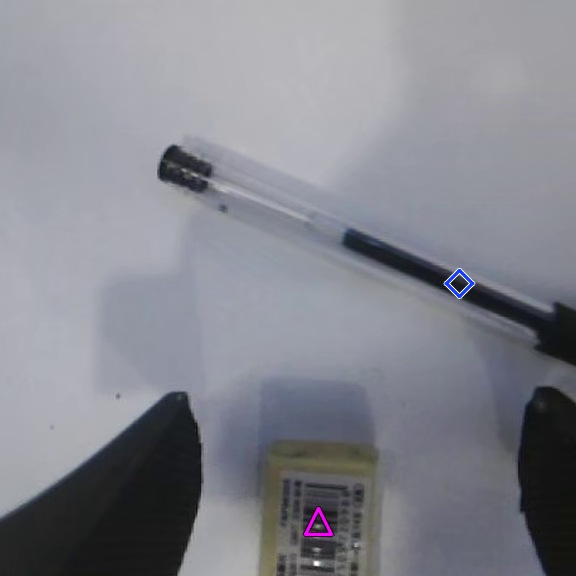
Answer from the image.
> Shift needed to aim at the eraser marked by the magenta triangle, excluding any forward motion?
0.007 m to the left; 0.018 m down.
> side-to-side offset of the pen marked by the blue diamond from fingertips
0.021 m to the right.
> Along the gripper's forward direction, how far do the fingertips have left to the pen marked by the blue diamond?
Approx. 0.012 m.
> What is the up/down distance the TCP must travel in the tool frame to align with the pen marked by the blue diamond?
0.021 m up.
